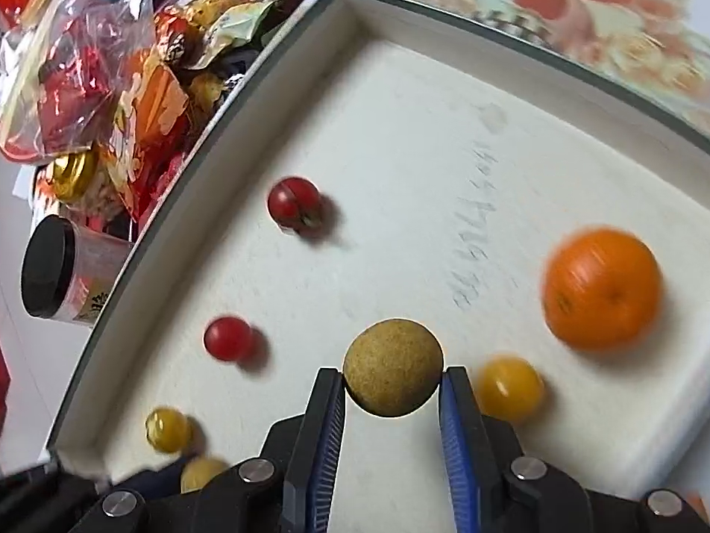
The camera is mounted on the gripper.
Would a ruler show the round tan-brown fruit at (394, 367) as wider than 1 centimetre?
yes
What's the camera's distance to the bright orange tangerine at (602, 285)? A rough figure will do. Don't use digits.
twelve centimetres
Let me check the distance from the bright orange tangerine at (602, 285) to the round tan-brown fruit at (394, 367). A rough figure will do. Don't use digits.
six centimetres
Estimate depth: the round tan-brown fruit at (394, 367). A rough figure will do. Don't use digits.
eleven centimetres
